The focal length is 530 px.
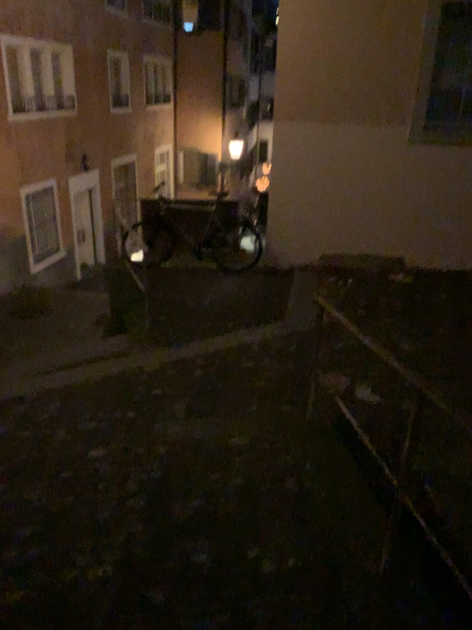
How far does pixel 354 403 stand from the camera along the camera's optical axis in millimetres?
3787

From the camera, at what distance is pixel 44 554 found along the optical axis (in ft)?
6.58

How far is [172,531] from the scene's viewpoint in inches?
83.9

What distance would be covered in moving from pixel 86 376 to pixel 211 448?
1620 mm

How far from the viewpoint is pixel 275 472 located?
8.44 ft

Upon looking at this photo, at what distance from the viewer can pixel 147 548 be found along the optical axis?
2.00 m

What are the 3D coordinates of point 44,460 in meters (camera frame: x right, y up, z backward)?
(-1.01, -0.81, -2.80)

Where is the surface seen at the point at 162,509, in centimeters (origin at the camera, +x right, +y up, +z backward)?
(-32, -88, -229)

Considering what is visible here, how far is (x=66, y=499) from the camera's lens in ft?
7.87

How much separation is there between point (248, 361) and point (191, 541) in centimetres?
232

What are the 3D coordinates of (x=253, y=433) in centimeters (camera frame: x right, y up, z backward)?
(11, -73, -307)

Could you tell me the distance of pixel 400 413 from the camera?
362cm

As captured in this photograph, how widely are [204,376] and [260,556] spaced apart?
216cm

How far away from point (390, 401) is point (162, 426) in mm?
1645

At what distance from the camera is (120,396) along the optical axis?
3.71 meters

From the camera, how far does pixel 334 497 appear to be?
2.36 m
